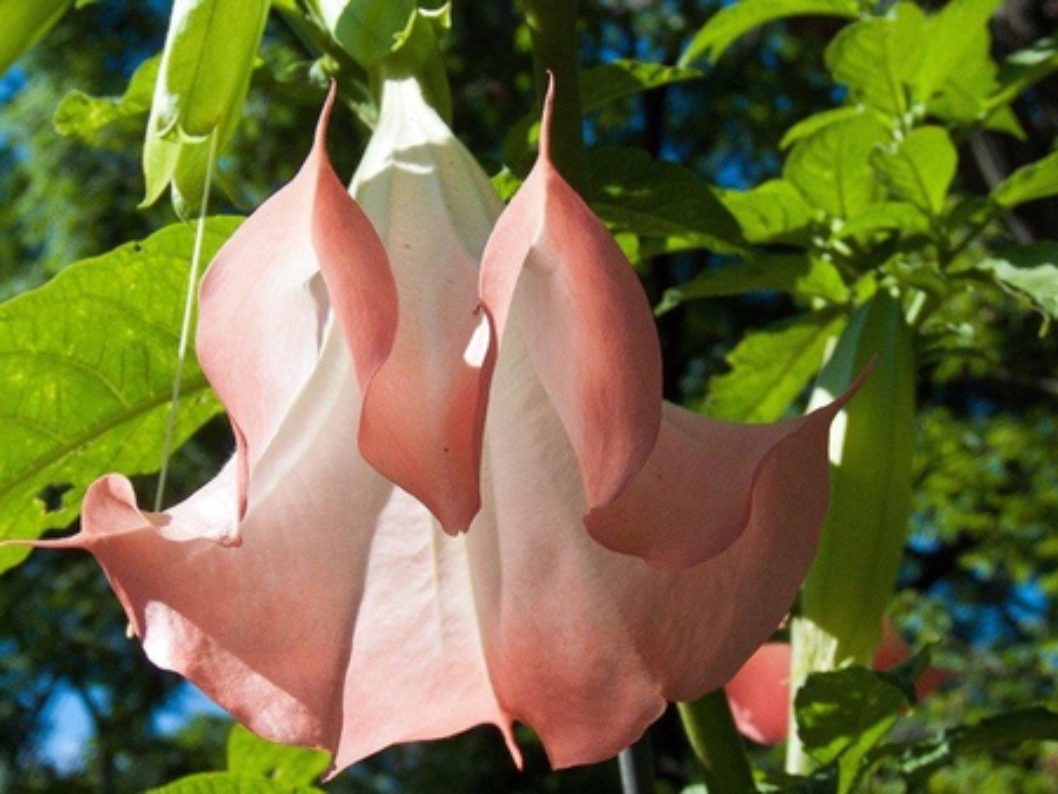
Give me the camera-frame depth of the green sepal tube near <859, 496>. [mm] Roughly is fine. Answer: ~508 mm.
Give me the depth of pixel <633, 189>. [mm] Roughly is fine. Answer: ~461 mm.
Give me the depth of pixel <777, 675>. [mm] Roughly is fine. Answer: ~574 mm.
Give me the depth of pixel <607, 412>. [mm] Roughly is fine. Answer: ~305 mm.
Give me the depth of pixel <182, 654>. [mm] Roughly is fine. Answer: ~323 mm.
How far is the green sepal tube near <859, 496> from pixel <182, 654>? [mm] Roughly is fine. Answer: ~221 mm.
